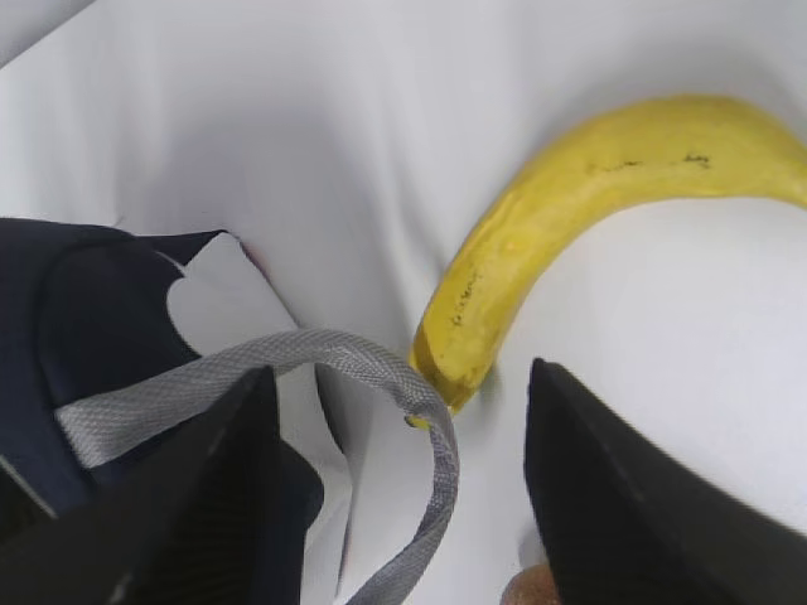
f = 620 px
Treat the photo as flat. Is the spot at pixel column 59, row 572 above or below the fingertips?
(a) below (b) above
a

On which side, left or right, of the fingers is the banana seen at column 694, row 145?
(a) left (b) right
b

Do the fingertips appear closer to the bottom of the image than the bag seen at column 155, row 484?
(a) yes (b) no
b

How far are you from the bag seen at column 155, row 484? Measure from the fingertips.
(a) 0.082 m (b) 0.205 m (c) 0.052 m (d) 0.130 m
c

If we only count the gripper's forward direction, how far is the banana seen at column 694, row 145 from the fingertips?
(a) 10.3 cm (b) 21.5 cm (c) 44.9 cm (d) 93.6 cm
a

